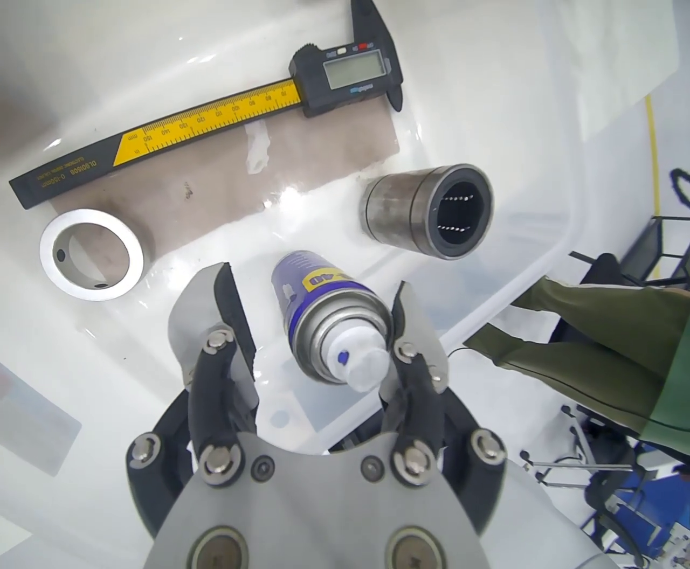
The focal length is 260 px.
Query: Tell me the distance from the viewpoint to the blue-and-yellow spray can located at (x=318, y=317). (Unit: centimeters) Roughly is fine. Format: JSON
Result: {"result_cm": 10}
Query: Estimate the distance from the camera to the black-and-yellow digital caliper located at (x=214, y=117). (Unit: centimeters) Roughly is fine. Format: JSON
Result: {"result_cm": 14}
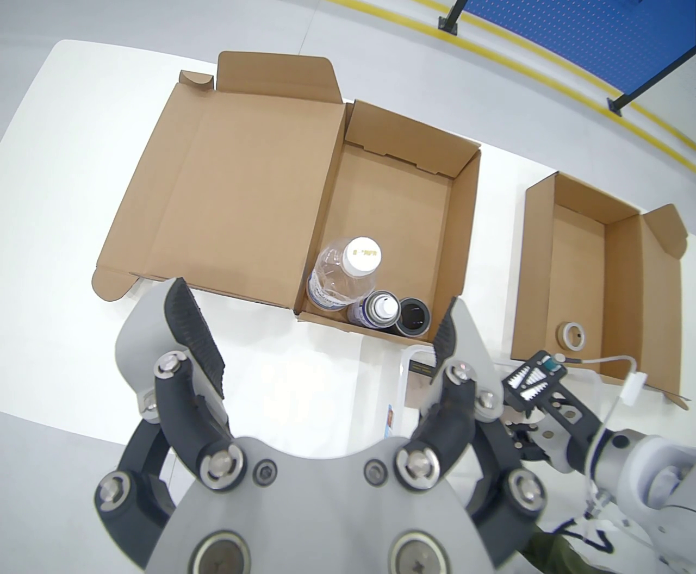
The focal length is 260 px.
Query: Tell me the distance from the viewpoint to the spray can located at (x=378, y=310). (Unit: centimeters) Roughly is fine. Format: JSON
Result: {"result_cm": 30}
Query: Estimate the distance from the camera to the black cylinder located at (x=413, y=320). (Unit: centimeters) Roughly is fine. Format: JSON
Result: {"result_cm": 33}
